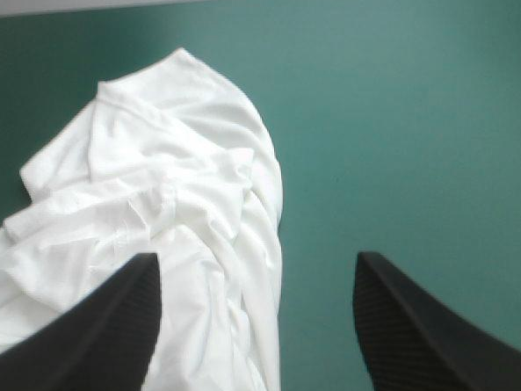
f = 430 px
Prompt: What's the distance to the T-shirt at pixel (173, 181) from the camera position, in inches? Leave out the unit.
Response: 14.9

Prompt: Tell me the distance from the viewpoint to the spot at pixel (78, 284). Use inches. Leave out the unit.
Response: 12.0

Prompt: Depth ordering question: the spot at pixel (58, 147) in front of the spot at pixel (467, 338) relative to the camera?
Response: No

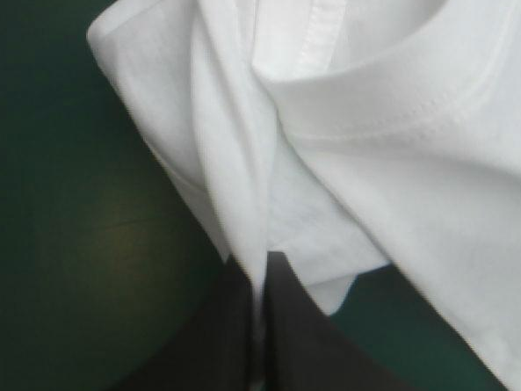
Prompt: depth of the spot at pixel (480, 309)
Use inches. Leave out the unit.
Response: 6.2

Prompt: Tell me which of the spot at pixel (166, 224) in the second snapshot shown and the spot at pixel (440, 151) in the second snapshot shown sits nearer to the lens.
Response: spot at pixel (440, 151) in the second snapshot shown

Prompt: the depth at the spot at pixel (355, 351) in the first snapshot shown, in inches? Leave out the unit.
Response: 11.9

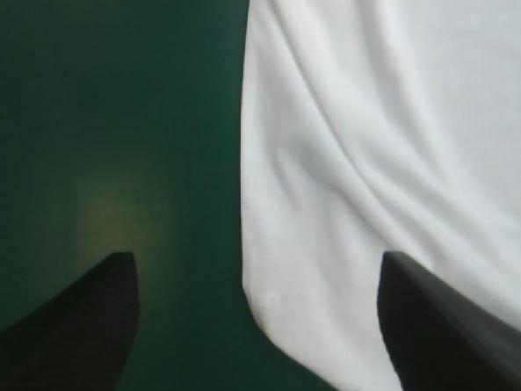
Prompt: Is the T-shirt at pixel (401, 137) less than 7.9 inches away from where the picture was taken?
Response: No

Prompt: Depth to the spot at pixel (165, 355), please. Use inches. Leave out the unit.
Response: 11.2

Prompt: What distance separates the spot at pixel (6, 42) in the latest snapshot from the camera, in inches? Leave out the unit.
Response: 10.6

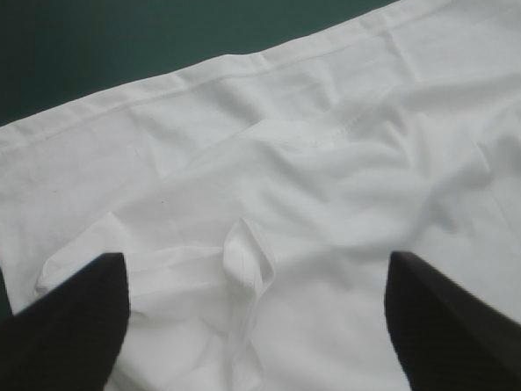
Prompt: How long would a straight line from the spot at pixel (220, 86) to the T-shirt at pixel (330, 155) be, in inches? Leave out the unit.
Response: 4.4

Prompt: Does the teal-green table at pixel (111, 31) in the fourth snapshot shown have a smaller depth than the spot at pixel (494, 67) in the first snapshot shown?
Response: Yes

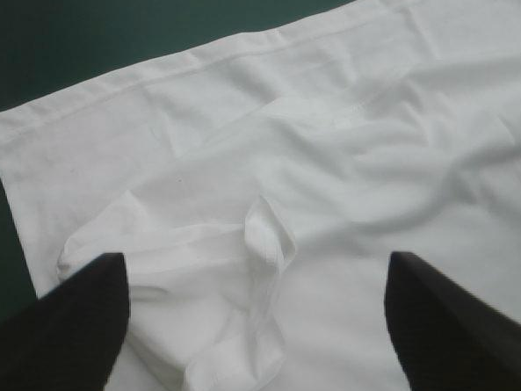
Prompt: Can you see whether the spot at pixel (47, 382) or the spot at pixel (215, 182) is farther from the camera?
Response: spot at pixel (215, 182)

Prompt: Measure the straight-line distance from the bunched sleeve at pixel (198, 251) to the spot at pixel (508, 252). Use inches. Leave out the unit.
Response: 9.4

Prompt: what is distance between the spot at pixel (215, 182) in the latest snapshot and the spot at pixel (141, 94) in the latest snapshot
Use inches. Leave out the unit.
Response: 3.8

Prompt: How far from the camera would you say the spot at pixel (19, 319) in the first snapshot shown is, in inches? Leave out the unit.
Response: 12.0

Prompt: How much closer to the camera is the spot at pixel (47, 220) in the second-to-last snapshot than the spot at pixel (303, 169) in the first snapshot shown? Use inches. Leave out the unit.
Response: 2.9

